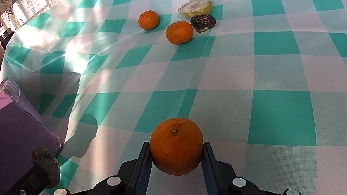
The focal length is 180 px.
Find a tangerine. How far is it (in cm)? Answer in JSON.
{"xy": [177, 146], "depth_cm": 10.3}
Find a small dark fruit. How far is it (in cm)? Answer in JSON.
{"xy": [203, 23], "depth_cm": 25.5}
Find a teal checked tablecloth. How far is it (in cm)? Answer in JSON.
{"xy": [277, 108], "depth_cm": 13.7}
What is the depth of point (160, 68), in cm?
24.3
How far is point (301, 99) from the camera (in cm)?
13.2
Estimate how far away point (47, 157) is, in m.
0.113
